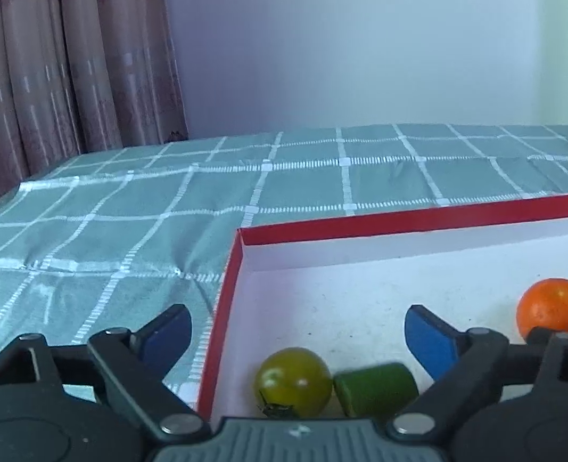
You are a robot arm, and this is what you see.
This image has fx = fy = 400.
Question: how far between the spot at <88, 61> and the spot at <308, 318>
(in inches) Roughly is fine.
Answer: Roughly 37 inches in a straight line.

Question: how far between the spot at <371, 23> and the spot at <103, 189>
(in inches) Roughly is fine.
Answer: Roughly 34 inches in a straight line.

Question: how far between the spot at <566, 4> and the spot at <105, 167>
(in inches) Roughly is fine.
Answer: Roughly 45 inches in a straight line.

Question: How far away does the spot at <92, 137> sit from the point where this was shot? (in inches) Roughly is fine.
Answer: It's roughly 37 inches from the lens.

Question: Estimate the distance between the camera and the spot at <566, 4>. (in inches) Roughly is fine.
Answer: Around 28 inches.

Question: Could you estimate how far the spot at <105, 167> is from the camera? (in inches) Roughly is fine.
Answer: Looks like 22 inches.

